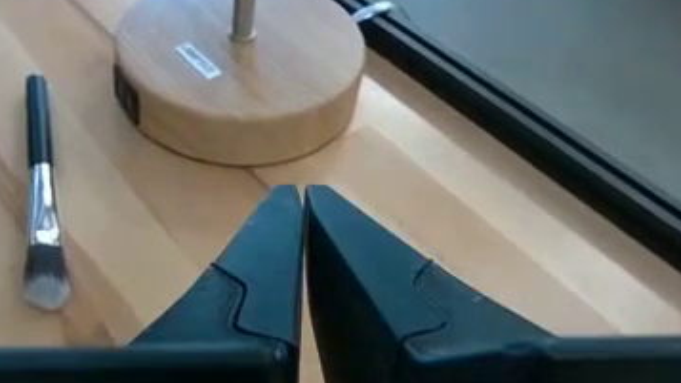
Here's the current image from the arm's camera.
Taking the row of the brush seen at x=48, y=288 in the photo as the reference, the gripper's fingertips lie above it.
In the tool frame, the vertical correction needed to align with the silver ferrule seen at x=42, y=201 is 0.080 m down.
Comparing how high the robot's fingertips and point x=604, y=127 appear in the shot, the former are lower.
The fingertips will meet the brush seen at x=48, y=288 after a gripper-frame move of 0.092 m to the left, 0.096 m down and 0.107 m forward.
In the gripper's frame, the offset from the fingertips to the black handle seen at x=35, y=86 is 0.129 m to the left, 0.049 m down and 0.220 m forward.
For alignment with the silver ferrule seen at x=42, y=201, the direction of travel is left.
